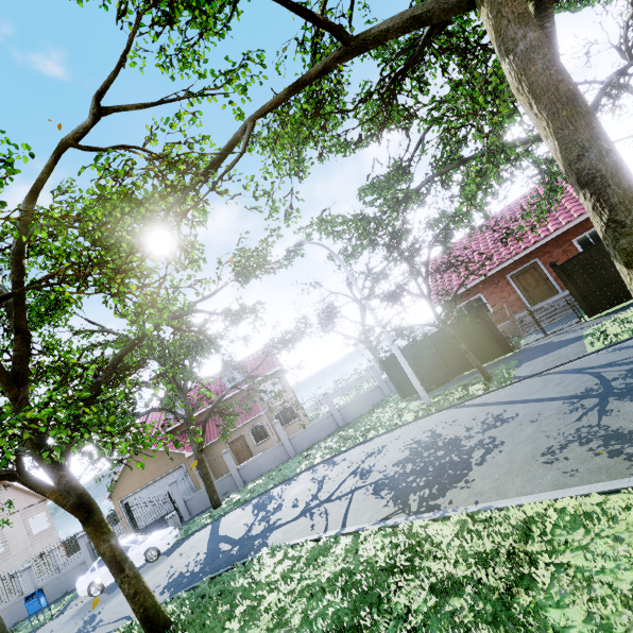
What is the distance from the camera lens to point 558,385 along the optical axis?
30.8 feet

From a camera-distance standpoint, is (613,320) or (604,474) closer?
(604,474)

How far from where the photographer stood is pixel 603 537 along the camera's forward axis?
4.03 meters

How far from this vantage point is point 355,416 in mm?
22364

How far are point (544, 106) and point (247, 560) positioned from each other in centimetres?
1116

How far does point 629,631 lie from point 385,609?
278 centimetres

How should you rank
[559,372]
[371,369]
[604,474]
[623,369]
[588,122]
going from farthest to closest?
[371,369], [559,372], [623,369], [604,474], [588,122]

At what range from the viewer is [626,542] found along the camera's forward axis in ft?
12.5

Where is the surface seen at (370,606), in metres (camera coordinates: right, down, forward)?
(0.77, 4.22, 4.87)

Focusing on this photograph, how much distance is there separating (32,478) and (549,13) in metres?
11.9

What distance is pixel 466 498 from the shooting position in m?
6.49

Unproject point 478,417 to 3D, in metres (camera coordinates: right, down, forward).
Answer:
(4.87, 3.07, 10.28)

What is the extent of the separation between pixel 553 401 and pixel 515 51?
7794mm

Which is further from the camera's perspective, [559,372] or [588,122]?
[559,372]

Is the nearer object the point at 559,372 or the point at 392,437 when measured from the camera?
the point at 559,372

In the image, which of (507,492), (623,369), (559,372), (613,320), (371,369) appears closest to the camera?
(507,492)

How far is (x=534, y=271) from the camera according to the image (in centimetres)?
1905

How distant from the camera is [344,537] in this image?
24.6 feet

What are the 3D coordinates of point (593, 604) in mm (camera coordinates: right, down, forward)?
(2698, 2821, 3324)

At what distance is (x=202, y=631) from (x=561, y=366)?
38.7 feet

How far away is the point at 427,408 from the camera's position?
46.1 ft

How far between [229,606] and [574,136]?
9.77m

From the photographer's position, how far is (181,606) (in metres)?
8.58
